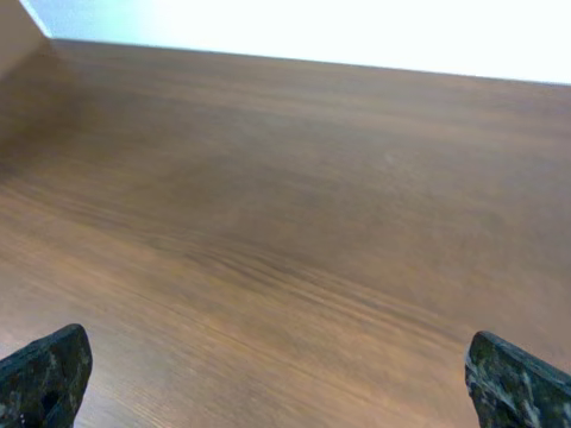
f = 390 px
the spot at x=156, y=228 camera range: 519 mm
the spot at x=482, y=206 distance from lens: 444 mm
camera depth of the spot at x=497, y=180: 460 mm
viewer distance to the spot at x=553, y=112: 504 mm
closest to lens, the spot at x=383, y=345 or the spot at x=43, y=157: the spot at x=383, y=345
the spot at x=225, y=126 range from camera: 617 mm
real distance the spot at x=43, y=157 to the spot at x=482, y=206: 688 mm
